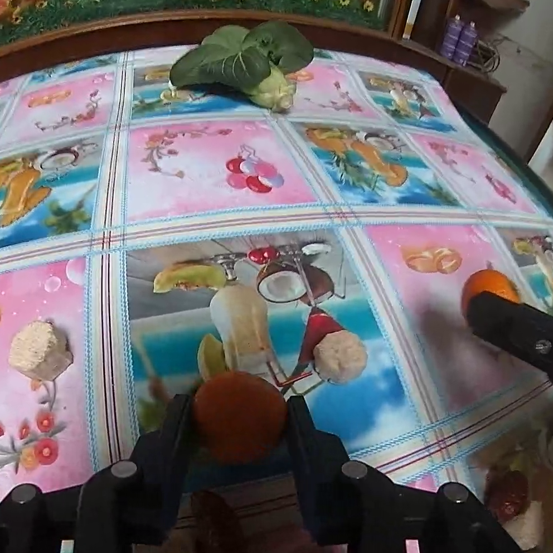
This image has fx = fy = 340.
If I'm facing the camera, should I look to my right or left of the beige food cube at [39, 351] to find the pale meatball? Answer: Left
If a depth map placed the bok choy at the distance where the beige food cube at [39, 351] really is, would the mapped distance for the bok choy be too low or too high? Answer: Too low
If the bok choy is struck on the side facing away from the pale meatball, which way does it get knocked from the camera's view, left or right? Answer: Right
If a gradient fades the image to black at its bottom edge, which of the beige food cube at [39, 351] or the bok choy would be dimmed more? Answer: The beige food cube
Looking through the camera, which side of the bok choy does the beige food cube at [39, 351] not sit on, right or left? Answer: Right
